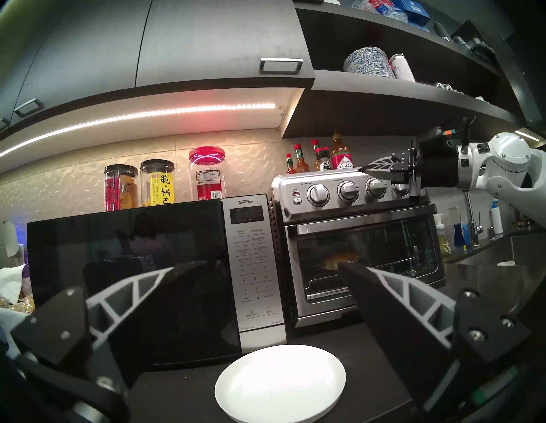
is the camera less than 300 mm away from pixel 238,204
Answer yes or no.
No.

is the camera less than 300 mm away from pixel 145,112
Answer yes or no.
No.

is the camera less than 300 mm away from pixel 313,10
Answer yes or no.
No.

is the camera less than 1000 mm away from pixel 256,39
Answer yes or no.
Yes.

is the camera less than 100 mm away from pixel 392,347
Answer yes or no.
Yes.

is the camera less than 710 mm away from pixel 169,233
Answer yes or no.
Yes.

How far into the scene is pixel 112,198, counting from the camera (millimetres)?
532 mm.

Please give distance of pixel 112,198 from pixel 392,347. Report lengths in millimetres.
683 mm.

